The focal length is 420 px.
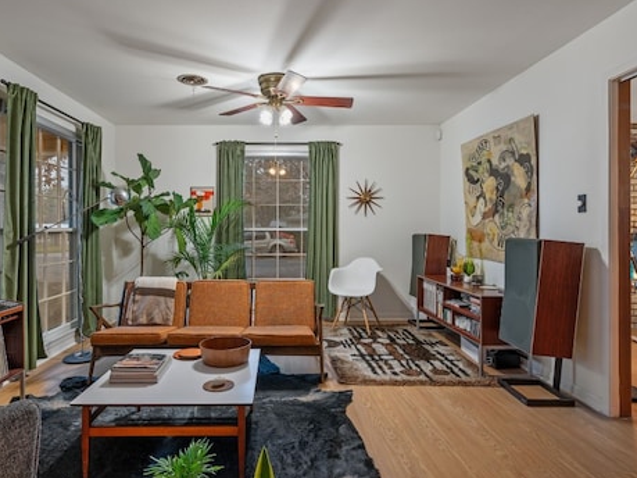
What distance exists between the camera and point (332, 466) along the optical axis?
2260mm

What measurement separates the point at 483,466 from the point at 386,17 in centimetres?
276

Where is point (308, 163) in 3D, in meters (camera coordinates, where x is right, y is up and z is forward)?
(-0.15, 1.04, 5.74)

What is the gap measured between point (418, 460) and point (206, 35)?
3.08 m

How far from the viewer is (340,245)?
5.76m

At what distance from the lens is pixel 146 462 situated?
2218 millimetres

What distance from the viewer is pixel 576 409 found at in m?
3.15

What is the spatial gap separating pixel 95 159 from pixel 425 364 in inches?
167

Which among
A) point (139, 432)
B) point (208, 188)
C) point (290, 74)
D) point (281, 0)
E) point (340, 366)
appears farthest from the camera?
point (208, 188)

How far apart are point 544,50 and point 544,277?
70.8 inches

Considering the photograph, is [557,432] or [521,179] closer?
[557,432]

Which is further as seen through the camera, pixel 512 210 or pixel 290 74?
pixel 512 210

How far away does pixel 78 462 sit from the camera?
2190 millimetres

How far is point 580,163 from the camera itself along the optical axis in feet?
10.7

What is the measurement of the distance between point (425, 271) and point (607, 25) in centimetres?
301

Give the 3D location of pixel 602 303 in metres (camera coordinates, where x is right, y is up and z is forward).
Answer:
(1.94, -0.44, 3.06)

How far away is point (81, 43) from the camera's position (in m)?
3.01

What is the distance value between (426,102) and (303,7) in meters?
2.53

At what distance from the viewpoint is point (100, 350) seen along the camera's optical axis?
3.28 m

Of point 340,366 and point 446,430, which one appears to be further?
point 340,366

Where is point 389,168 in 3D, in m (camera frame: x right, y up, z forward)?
(0.94, 0.96, 5.81)

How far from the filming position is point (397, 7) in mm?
2683

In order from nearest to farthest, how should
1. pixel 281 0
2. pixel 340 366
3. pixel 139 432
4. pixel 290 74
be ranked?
pixel 139 432 < pixel 281 0 < pixel 290 74 < pixel 340 366
